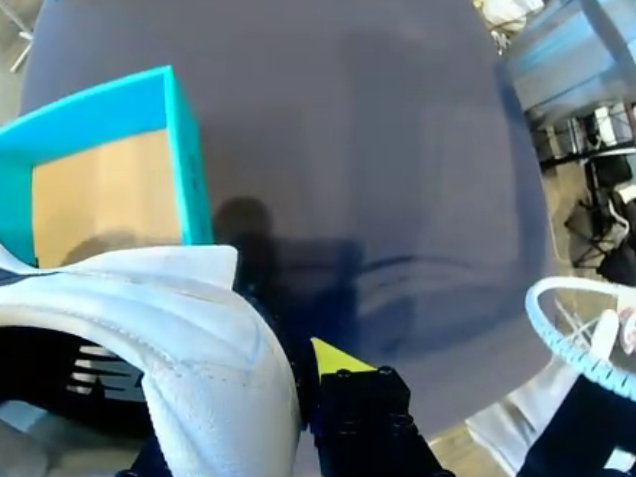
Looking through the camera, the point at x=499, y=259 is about 48.0cm away.
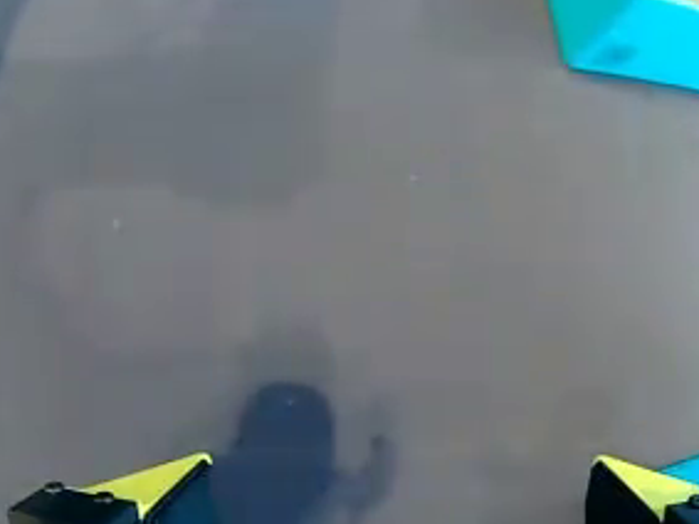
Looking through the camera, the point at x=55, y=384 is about 36.8cm away.
